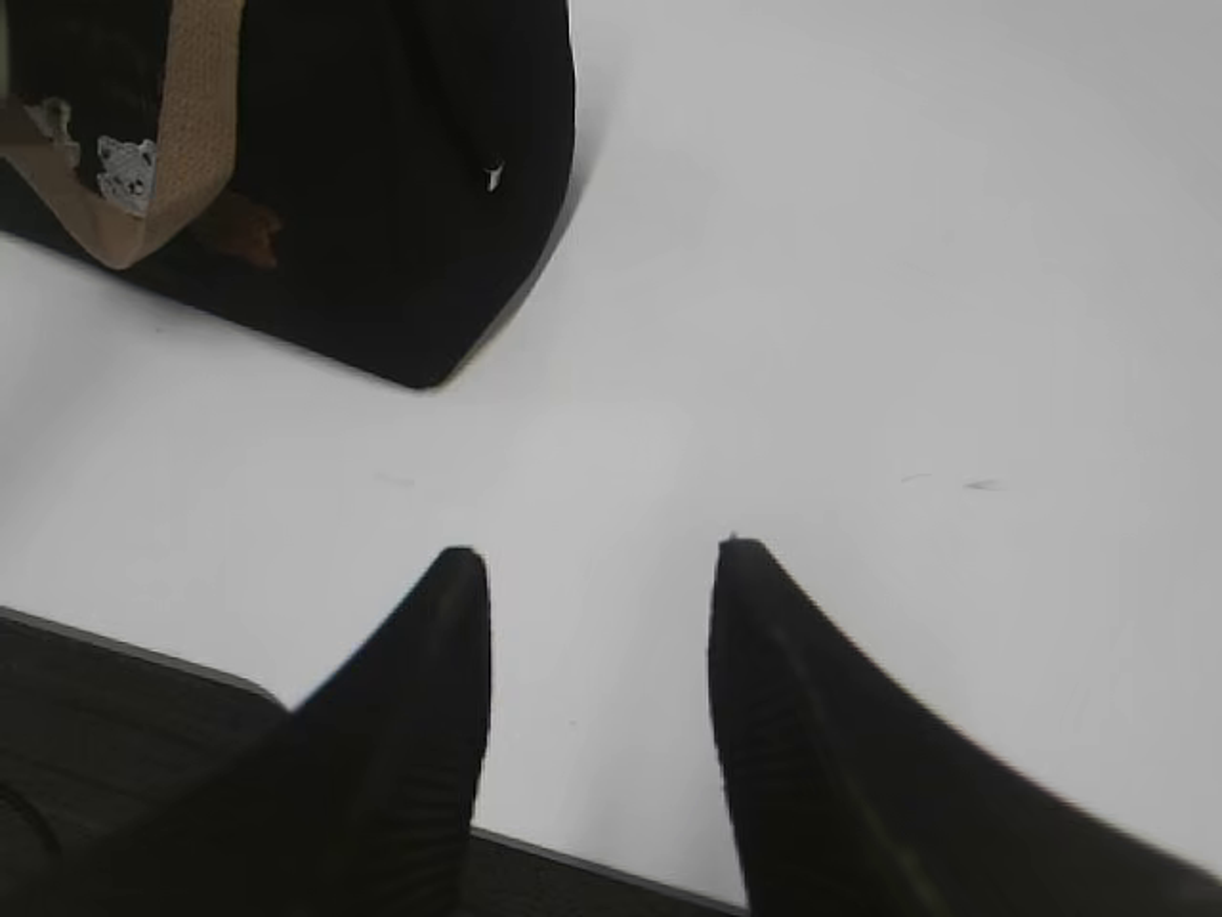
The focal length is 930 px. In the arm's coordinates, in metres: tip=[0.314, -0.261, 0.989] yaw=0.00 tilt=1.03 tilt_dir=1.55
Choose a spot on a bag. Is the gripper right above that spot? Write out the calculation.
Bag: pixel (337, 176)
Spot straight below the gripper: (568, 890)
Gap right in the picture ≈ -0.089 m
Gap up in the picture ≈ 0.221 m
Picture right, in the arm's axes = (cos(yaw), sin(yaw)) = (cos(0.00), sin(0.00)) = (1.000, 0.000)
Picture up, in the arm's axes = (-sin(yaw), cos(yaw)) = (0.000, 1.000)
Move = gap right × picture right + gap up × picture up = -0.089 × (1.000, 0.000) + 0.221 × (0.000, 1.000) = (-0.089, 0.221) m
Target = tip + move = (0.314, -0.261) + (-0.089, 0.221) = (0.225, -0.040) m
Length of the move = √((-0.089)² + 0.221²) = 0.238 m
Lined up (within 0.02 m)? 0.238 ≥ 0.02, so no
